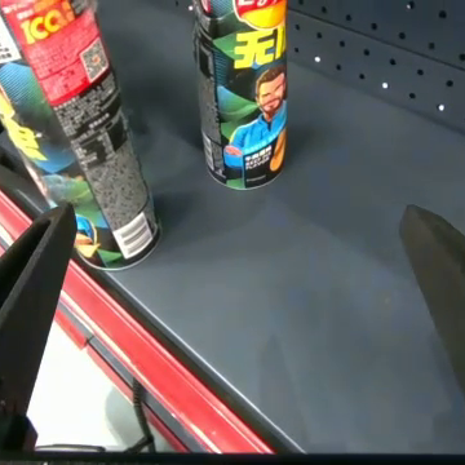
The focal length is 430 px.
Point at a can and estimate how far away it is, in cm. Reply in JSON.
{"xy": [240, 25], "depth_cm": 24.1}
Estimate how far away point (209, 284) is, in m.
0.289
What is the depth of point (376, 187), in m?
0.325
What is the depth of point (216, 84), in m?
0.274
